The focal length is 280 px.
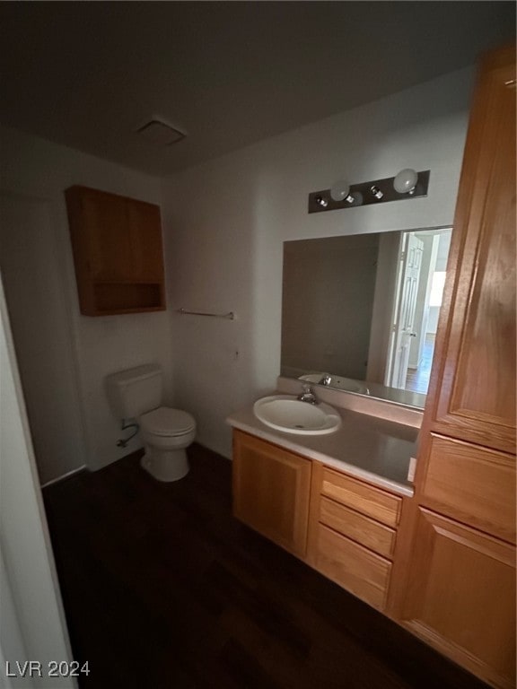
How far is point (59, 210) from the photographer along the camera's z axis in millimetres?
1873

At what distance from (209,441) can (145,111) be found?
94.9 inches

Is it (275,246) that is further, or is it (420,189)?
(275,246)

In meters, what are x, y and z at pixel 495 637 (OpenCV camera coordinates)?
(0.87, 1.08, 1.02)

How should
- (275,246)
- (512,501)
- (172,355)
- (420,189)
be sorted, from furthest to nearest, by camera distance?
1. (172,355)
2. (275,246)
3. (420,189)
4. (512,501)

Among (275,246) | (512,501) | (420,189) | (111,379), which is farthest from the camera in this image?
(111,379)

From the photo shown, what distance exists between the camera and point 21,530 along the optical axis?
54 centimetres

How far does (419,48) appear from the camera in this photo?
42.7 inches

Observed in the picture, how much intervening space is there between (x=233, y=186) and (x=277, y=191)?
38cm

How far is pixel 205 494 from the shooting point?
2.05 m

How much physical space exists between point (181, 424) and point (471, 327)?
191cm

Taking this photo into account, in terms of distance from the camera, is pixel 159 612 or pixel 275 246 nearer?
pixel 159 612

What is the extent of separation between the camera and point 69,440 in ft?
7.27

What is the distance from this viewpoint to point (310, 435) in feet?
4.57

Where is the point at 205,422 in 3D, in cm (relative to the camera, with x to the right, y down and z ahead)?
(-50, 73, 256)

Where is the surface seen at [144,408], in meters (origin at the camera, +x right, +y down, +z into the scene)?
(-0.95, 0.54, 2.32)

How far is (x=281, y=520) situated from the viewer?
1.52 metres

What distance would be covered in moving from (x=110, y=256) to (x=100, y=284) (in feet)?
0.76

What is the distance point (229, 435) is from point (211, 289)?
4.10 ft

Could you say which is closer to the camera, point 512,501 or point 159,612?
point 512,501

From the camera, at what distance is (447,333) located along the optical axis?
938 mm

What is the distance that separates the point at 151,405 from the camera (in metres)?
2.37

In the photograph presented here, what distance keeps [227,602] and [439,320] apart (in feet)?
5.30
